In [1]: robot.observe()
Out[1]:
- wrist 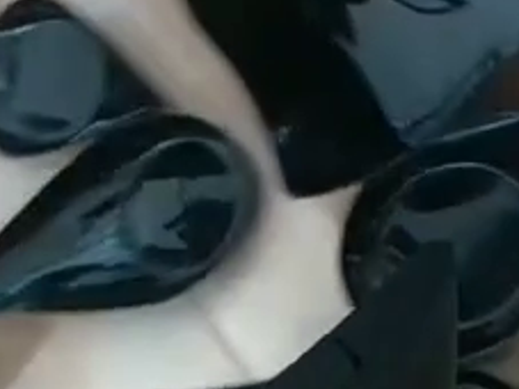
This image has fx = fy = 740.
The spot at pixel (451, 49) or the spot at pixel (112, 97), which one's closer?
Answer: the spot at pixel (451, 49)
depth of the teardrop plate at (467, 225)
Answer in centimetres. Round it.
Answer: 16 cm
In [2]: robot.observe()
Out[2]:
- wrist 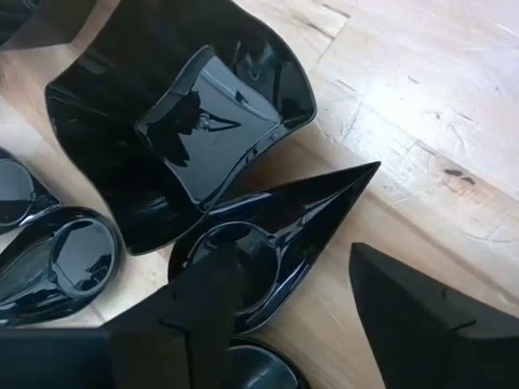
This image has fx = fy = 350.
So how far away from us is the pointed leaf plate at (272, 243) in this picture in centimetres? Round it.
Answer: 14 cm
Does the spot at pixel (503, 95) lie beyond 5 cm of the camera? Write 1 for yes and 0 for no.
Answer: 1
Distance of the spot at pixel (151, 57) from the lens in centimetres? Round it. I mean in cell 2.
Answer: 15 cm
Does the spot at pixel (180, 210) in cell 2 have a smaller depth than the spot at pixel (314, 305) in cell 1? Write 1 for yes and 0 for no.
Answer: 1
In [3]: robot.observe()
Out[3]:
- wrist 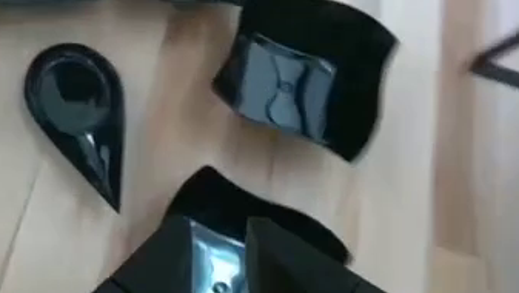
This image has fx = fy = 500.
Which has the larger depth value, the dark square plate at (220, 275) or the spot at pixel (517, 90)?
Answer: the spot at pixel (517, 90)
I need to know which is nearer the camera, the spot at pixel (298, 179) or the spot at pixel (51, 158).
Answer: the spot at pixel (51, 158)
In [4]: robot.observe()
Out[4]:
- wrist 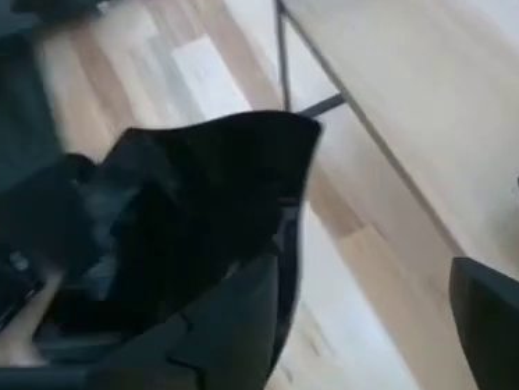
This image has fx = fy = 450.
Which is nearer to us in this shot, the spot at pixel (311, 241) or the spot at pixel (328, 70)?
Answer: the spot at pixel (328, 70)
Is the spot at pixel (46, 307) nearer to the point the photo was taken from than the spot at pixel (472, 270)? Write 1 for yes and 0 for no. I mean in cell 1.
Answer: 0
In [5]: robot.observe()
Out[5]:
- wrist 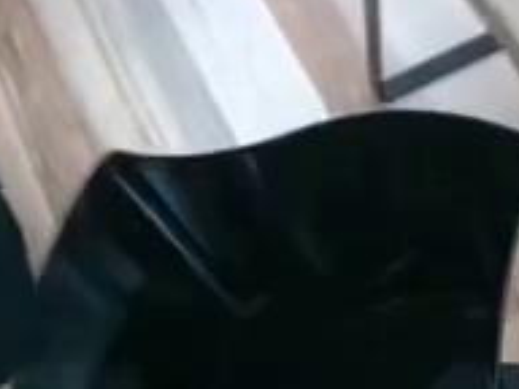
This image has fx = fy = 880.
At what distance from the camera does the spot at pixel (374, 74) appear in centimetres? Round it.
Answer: 40 cm
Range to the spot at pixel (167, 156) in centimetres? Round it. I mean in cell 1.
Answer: 21 cm
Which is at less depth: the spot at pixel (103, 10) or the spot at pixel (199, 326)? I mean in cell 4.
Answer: the spot at pixel (199, 326)
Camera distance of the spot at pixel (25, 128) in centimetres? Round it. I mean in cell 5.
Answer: 43 cm
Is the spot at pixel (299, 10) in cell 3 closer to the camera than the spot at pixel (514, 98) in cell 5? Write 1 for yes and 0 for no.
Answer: 1
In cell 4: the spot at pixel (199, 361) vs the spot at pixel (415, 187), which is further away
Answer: the spot at pixel (415, 187)
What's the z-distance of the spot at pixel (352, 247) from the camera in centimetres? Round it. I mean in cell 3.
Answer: 29 cm
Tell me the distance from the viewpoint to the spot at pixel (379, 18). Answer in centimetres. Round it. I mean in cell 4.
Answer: 28 cm
